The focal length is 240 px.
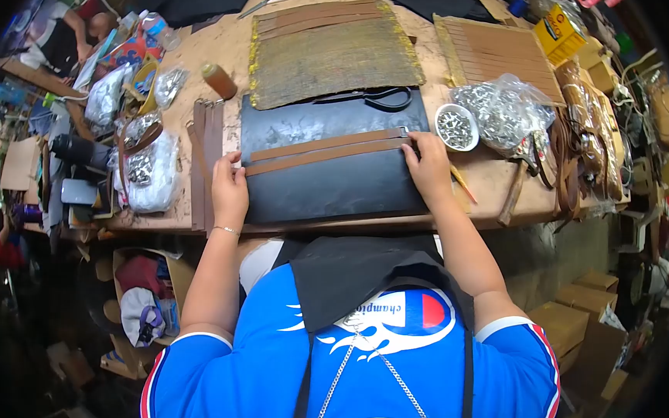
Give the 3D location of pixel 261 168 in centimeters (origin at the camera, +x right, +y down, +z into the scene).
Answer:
(-14.9, -8.2, 46.6)

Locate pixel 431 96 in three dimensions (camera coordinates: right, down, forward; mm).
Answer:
(230, -264, 485)

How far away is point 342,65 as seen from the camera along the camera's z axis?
1.477 ft

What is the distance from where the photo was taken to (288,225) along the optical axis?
0.480 m

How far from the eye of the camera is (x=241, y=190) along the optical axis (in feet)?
1.320

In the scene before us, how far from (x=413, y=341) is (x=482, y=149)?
18.93 inches

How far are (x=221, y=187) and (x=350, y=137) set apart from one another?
0.867 ft

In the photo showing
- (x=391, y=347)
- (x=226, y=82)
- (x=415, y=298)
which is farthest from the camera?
(x=226, y=82)

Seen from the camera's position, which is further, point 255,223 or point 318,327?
point 255,223

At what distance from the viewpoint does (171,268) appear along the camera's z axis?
0.585 metres

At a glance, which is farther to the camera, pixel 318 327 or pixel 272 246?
pixel 272 246

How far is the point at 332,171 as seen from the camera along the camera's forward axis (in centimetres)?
45.6

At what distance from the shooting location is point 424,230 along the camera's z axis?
19.17 inches

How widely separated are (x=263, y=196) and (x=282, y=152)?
98 millimetres

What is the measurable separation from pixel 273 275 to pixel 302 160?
24.6cm

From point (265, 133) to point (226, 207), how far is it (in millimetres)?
183

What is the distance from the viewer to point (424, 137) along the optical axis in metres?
0.395

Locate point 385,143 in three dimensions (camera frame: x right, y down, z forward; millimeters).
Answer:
(103, -131, 457)

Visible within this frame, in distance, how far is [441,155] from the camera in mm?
394

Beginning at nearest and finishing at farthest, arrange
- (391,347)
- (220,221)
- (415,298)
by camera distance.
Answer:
(391,347)
(415,298)
(220,221)

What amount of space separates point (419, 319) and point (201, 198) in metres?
0.497

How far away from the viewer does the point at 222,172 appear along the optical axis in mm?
390

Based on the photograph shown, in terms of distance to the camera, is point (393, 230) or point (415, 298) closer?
point (415, 298)
